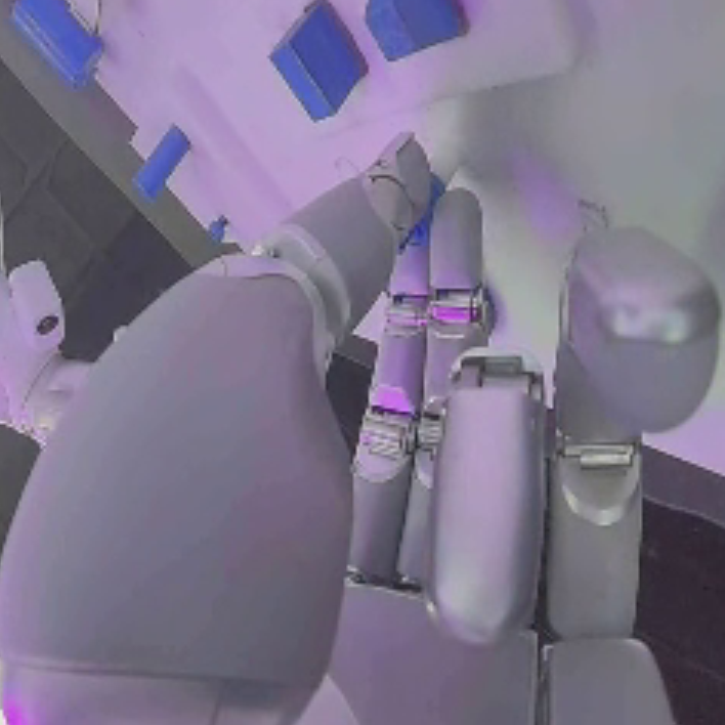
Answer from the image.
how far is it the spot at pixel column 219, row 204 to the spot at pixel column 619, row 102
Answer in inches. 10.0
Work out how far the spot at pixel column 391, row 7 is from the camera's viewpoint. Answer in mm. 71
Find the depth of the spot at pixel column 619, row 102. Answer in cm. 7.8
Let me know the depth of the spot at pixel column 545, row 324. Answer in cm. 16.2
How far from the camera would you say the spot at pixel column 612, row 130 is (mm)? 84
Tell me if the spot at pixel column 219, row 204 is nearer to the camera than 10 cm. No.
